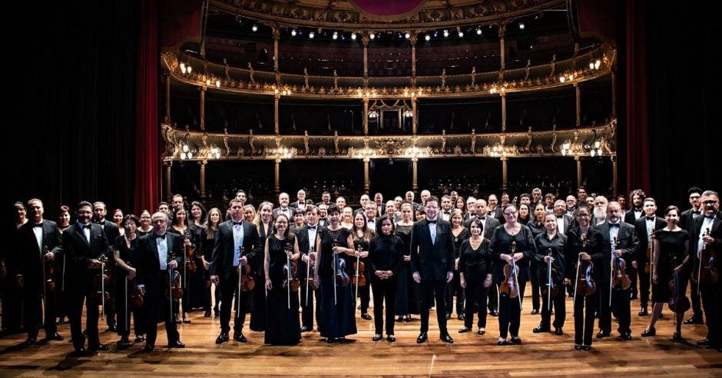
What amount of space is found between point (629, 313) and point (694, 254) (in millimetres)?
1041

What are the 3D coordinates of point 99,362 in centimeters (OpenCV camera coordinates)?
(-289, 192, 654)

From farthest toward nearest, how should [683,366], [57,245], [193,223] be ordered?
1. [193,223]
2. [57,245]
3. [683,366]

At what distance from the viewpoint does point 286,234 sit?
7238 mm

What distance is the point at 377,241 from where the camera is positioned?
7.25 m

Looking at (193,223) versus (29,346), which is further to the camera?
(193,223)

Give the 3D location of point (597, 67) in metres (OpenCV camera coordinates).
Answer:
(7.08, -3.63, 17.72)

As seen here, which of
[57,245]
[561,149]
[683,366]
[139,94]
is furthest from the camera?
[561,149]

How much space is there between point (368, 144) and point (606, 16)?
437 inches

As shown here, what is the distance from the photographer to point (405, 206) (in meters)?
7.97

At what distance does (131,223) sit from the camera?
715cm

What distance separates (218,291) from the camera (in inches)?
354

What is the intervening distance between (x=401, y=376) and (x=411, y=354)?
79 cm

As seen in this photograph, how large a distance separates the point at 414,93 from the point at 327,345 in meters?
16.1

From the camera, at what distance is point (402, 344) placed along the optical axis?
7.20 meters

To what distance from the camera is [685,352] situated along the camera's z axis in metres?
6.70

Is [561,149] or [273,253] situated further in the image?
[561,149]

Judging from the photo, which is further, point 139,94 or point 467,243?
point 139,94

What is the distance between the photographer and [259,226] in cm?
813

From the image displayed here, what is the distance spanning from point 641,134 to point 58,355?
10101mm

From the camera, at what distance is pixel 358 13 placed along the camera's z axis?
22000mm

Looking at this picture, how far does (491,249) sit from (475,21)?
16.2 meters

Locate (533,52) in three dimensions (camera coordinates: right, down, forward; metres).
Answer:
(6.61, -5.23, 22.64)
